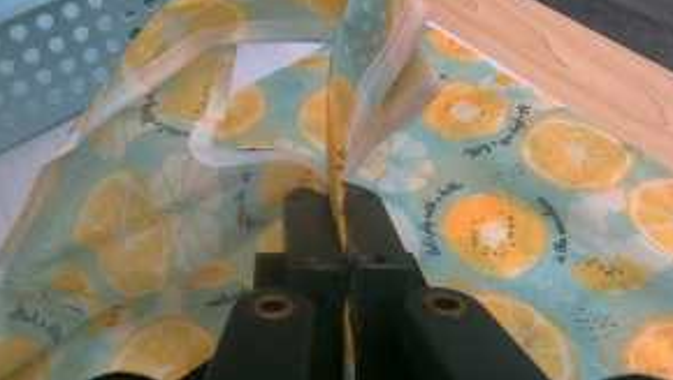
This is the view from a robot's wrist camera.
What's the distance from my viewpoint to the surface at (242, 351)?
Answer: 2.4 inches
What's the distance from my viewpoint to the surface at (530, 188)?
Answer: 10.3 inches
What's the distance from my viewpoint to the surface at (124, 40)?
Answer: 11.5 inches
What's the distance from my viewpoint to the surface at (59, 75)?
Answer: 11.0 inches
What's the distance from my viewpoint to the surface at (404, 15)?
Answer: 4.7 inches
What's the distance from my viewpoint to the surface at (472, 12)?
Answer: 15.6 inches
